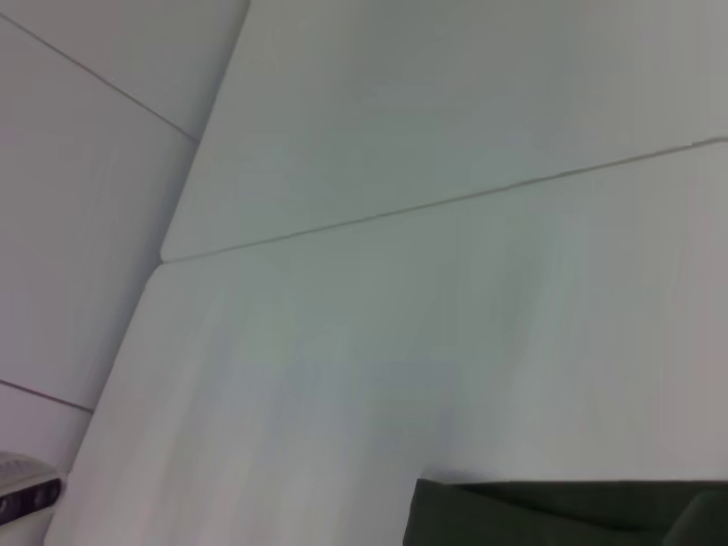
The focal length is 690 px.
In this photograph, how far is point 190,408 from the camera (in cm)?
67.1

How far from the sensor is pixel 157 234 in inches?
35.87

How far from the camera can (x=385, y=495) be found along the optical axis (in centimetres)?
44.7

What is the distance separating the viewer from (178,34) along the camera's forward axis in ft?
3.122

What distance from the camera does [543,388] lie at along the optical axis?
1.309ft

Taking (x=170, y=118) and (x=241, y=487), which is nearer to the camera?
(x=241, y=487)

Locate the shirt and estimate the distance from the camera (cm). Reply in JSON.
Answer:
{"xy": [569, 518], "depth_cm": 34.9}

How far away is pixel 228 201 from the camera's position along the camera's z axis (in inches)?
32.02

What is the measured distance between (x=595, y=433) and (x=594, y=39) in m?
0.285

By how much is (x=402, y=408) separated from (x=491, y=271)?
11.2 cm

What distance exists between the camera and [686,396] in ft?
1.114

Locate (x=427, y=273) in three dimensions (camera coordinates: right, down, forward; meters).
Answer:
(0.041, -0.001, 0.511)

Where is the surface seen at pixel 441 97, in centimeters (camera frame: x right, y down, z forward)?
(6.0, -15.3, 59.5)

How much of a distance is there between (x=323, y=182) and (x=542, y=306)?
1.028 feet

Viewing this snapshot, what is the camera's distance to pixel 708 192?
0.379m

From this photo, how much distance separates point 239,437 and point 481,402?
25.3 centimetres

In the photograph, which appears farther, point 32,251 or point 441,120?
point 32,251

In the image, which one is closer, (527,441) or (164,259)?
(527,441)
